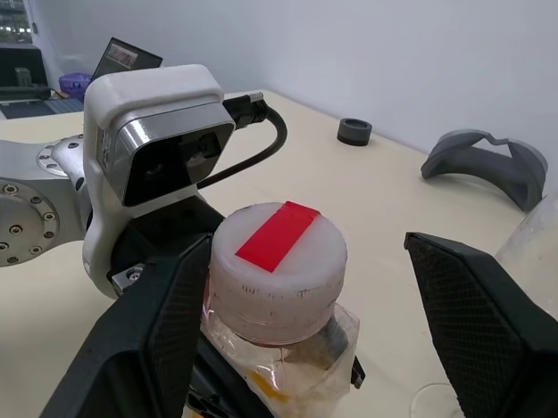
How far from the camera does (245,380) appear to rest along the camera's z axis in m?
0.10

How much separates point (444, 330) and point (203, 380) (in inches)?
2.81

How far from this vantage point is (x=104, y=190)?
0.454 feet

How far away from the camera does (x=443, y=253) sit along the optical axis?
0.274 feet

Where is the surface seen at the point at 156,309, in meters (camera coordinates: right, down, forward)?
(-0.022, 0.018, 0.063)

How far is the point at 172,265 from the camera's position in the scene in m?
0.08

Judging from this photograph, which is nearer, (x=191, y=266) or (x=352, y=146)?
(x=191, y=266)

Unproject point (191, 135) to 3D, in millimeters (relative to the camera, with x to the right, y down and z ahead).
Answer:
(-30, -25, 122)

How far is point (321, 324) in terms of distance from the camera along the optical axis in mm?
104

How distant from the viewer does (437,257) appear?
0.09 meters

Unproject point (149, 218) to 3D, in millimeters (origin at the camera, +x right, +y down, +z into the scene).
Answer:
(-59, 5, 159)

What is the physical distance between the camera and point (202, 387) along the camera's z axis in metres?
0.11

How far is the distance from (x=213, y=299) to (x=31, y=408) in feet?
0.67

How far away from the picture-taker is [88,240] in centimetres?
15.6

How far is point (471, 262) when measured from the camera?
0.249 feet

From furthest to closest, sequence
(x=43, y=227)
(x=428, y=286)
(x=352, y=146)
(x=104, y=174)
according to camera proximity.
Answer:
(x=352, y=146) → (x=43, y=227) → (x=104, y=174) → (x=428, y=286)

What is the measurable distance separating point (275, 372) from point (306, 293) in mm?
29

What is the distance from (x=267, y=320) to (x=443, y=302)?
0.144 ft

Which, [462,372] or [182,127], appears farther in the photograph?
[182,127]

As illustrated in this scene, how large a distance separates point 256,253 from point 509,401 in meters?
0.06

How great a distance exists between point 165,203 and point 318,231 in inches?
3.54

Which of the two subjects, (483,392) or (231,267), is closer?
(483,392)

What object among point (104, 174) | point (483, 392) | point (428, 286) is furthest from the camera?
point (104, 174)
